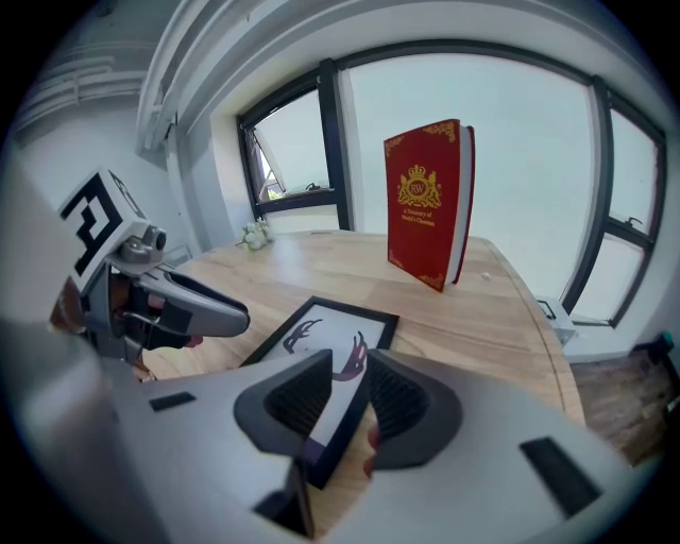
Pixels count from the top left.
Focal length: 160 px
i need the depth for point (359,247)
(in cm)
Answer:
49.9cm
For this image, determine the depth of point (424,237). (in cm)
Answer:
26.2cm
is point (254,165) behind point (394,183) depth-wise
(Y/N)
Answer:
Y
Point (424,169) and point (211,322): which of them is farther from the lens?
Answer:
point (424,169)
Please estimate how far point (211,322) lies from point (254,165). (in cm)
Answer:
160.1cm
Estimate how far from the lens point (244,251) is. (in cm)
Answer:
65.2cm
